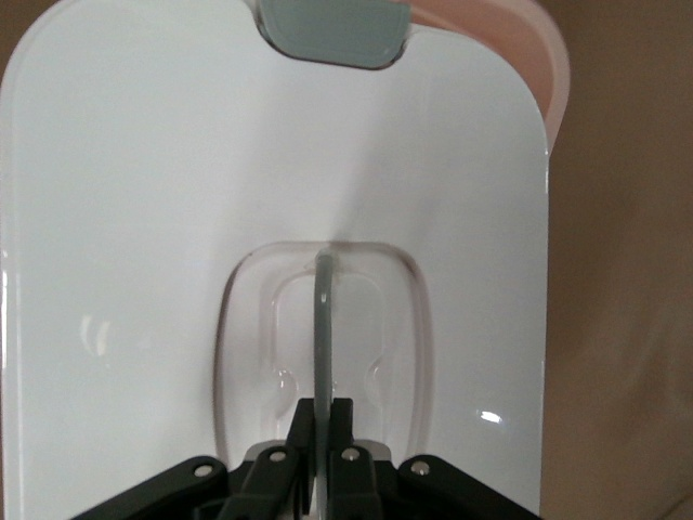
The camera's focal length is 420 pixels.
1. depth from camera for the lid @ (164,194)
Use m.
0.190
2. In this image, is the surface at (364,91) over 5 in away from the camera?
Yes
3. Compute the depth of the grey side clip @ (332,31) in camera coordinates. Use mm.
195
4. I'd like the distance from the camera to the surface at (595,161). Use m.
0.438
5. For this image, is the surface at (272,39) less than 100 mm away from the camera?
No
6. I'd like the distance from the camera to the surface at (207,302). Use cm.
20.1
